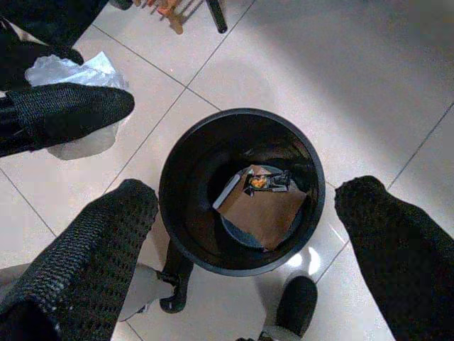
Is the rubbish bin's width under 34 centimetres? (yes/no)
Yes.

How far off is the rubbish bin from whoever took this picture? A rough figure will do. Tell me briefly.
It's about 52 centimetres away.

